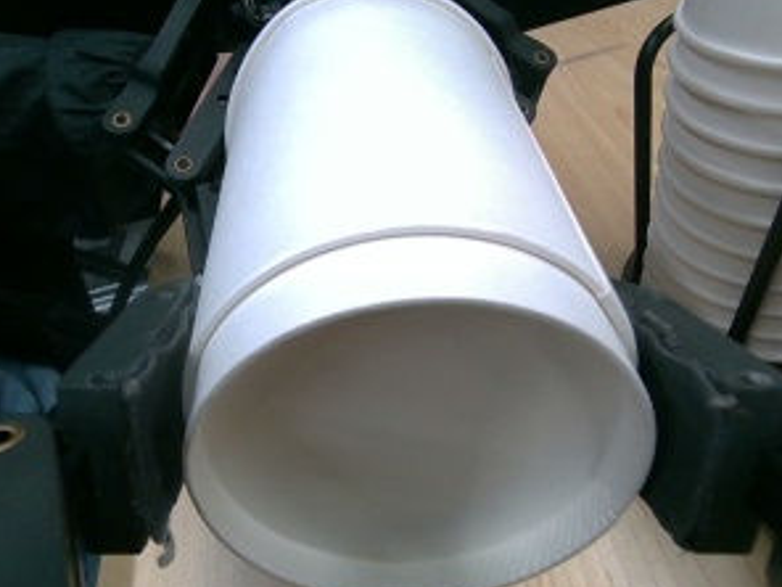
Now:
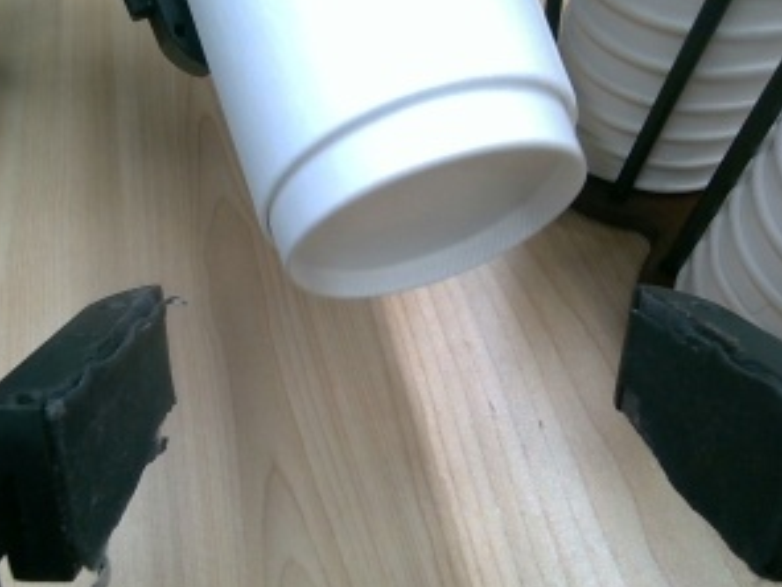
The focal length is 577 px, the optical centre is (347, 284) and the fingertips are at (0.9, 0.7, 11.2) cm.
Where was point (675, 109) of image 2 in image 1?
[769, 290]
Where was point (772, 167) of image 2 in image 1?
out of view
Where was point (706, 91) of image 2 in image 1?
out of view
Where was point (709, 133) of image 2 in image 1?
out of view
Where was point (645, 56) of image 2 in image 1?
[733, 246]
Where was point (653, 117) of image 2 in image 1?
[749, 296]
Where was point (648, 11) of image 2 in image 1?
[729, 211]
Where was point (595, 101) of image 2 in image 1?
[691, 281]
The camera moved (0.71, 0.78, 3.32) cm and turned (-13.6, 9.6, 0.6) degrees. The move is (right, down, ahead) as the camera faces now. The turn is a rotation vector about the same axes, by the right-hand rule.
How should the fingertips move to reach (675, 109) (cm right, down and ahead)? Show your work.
Same point in image 1: (769, 290)
Lens distortion: small
Without the rotation = (769, 290) rotated by (13.6, -9.6, -0.6) degrees = (643, 153)
Shift in y = 153 − 109 = 44 px
Pixels from centre = 153 − 284 = -131 px
Depth = (focal length × move down − pixels from centre × move ahead) / shift = (577 × 0.78 − (-131) × 3.32) / 44 = (450.06 − (-434.92)) / 44 = 884.98 / 44 = 20.1 cm
Right of the camera = (x − centre x) × depth / focal length = (675 − 347) × 20.1 / 577 = 11.4 cm
Down from the camera = (y − centre y) × depth / focal length = (109 − 284) × 20.1 / 577 = -6.1 cm
Offset = (right, down, depth) − fingertips = (11.4, -6.1, 20.1) − (0.9, 0.7, 11.2) = (10.5, -6.8, 8.9) cm
Between the fingers? no
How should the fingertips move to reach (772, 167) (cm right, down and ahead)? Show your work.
Same point in image 1: out of view, so can't triangulate
Depth ≈ 15.1 cm
Right of the camera ≈ 11.3 cm
Down from the camera ≈ -3.1 cm
Offset = (right, down, depth) − fingertips = (11.3, -3.1, 15.1) − (0.9, 0.7, 11.2) = (10.4, -3.8, 3.9) cm
Between the fingers? no
